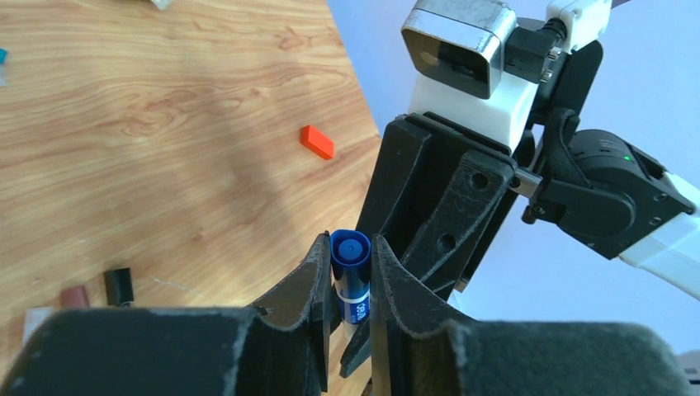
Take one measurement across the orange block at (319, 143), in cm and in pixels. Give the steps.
True size ≈ 5.6 cm
Opposite edges: (301, 130), (335, 154)
Apparent size = √((335 − 301)² + (154 − 130)²) = 42 px
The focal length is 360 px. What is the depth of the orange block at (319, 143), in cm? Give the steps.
Depth = focal length × true size ÷ apparent size = 360 × 5.6 ÷ 42 = 48.0 cm
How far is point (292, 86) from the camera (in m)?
0.457
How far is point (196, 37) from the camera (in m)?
0.345
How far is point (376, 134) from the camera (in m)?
0.627
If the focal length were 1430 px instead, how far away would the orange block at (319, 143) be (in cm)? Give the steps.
Depth = focal length × true size ÷ apparent size = 1430 × 5.6 ÷ 42 = 190.7 cm
